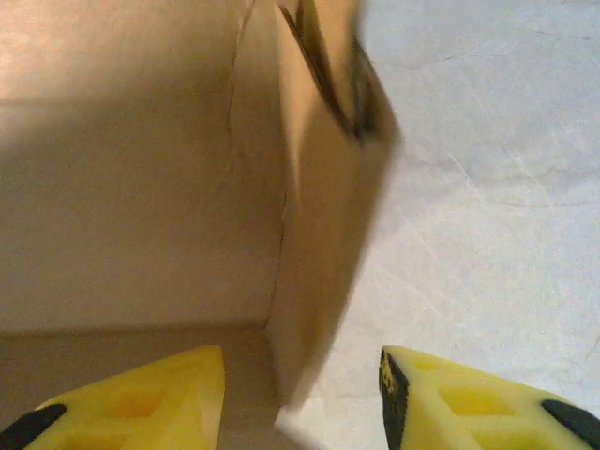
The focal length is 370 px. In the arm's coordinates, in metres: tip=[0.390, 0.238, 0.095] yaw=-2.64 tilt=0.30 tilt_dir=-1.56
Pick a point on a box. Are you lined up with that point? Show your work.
Box: pixel (178, 217)
Going straight down, the gripper lands at: (275, 270)
Offset right in the picture ≈ -0.042 m
Offset up in the picture ≈ 0.026 m
Picture right, in the arm's axes = (cos(yaw), sin(yaw)) = (cos(-2.64), sin(-2.64)) = (-0.877, -0.481)
Picture up, in the arm's axes = (-sin(yaw), cos(yaw)) = (0.481, -0.877)
Move = offset right × picture right + offset up × picture up = -0.042 × (-0.877, -0.481) + 0.026 × (0.481, -0.877) = (0.049, -0.003) m
Goal = tip + move = (0.390, 0.238) + (0.049, -0.003) = (0.439, 0.235) m
Length of the move = √(0.049² + (-0.003)²) = 0.049 m
Lined up (within 0.02 m)? 0.049 ≥ 0.02, so no
